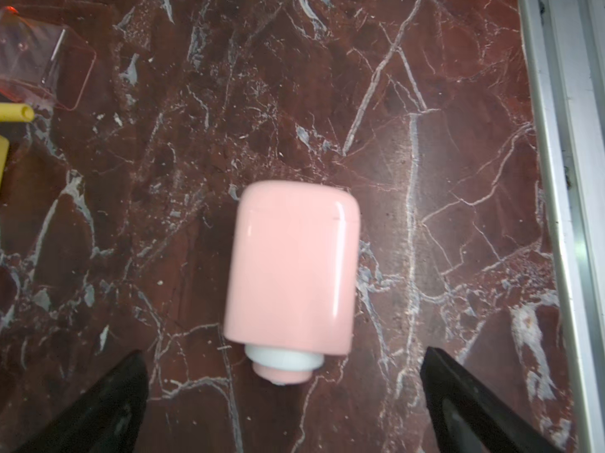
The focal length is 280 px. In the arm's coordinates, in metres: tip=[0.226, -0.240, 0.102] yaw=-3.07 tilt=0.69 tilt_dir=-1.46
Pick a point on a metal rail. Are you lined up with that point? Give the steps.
Metal rail: pixel (599, 170)
Spot straight below the gripper: (286, 347)
Error right in the picture ≈ 0.218 m
Error up in the picture ≈ 0.092 m
Picture right, in the arm's axes = (cos(yaw), sin(yaw)) = (cos(-3.07), sin(-3.07)) = (-0.997, -0.072)
Picture up, in the arm's axes = (-sin(yaw), cos(yaw)) = (0.072, -0.997)
Move = error right * picture right + error up * picture up = 0.218 * (-0.997, -0.072) + 0.092 * (0.072, -0.997) = (-0.211, -0.107) m
New position = tip + move = (0.226, -0.240) + (-0.211, -0.107) = (0.015, -0.347) m
Distance to move = sqrt((-0.211)^2 + (-0.107)^2) = 0.237 m
Lined up (within 0.02 m)? 0.237 >= 0.02, so no
